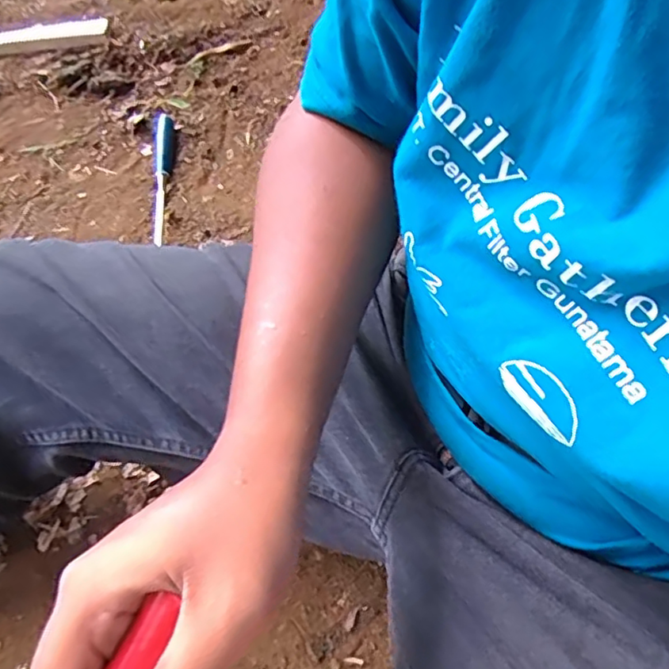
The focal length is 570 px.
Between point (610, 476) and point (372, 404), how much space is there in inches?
6.76

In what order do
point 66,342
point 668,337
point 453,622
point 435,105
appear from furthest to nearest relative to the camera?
point 66,342
point 453,622
point 435,105
point 668,337

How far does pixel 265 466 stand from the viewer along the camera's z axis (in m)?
0.244

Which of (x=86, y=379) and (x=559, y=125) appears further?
(x=86, y=379)

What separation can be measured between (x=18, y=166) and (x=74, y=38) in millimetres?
274

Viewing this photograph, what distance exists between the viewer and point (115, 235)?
2.552 ft

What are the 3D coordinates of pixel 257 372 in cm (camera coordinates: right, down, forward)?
(-3.5, 1.8, 26.9)

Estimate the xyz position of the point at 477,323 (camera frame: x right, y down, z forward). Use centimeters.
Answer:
(6.3, -0.5, 24.4)

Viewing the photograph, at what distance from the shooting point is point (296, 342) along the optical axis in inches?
10.78

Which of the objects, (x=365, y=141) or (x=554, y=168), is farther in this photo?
(x=365, y=141)

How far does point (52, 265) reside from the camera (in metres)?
0.426

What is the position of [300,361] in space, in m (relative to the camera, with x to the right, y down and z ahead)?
(-0.015, 0.012, 0.271)

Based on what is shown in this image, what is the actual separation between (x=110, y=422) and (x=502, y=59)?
34.3 centimetres

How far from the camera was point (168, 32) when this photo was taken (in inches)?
39.48

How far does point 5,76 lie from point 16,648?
900 millimetres

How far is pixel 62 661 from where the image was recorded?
0.689ft

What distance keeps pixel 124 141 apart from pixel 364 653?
0.757 meters

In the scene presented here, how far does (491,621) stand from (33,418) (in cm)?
32.9

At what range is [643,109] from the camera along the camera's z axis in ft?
0.581

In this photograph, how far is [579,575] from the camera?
0.276m

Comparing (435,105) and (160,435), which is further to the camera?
(160,435)

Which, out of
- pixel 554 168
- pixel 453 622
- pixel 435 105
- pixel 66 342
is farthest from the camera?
pixel 66 342

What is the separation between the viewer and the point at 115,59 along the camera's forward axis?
96.4cm
